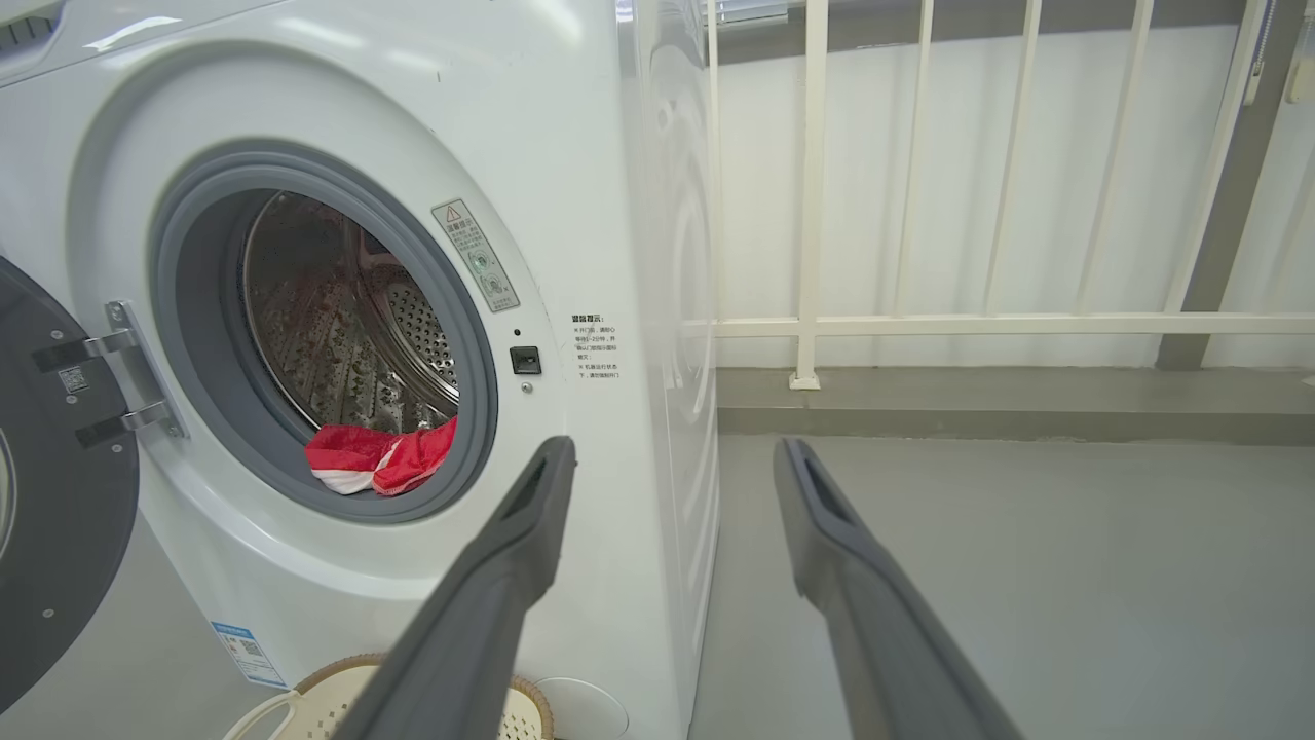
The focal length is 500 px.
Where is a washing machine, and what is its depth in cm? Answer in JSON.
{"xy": [353, 201], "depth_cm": 34.9}
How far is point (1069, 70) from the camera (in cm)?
90.1
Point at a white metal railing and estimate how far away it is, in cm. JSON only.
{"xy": [805, 327], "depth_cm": 111.2}
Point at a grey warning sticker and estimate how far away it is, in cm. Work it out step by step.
Pixel: (454, 217)
Edge pixels: (446, 203), (509, 308)
Span in pixels = sqrt((509 - 446)^2 + (308 - 203)^2) = 122 px
True span ≈ 8.1 cm
Distance = focal length * true span / span in pixels = 500 * 8.1 / 122 = 33.2 cm
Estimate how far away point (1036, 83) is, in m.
0.919
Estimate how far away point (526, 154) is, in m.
0.301
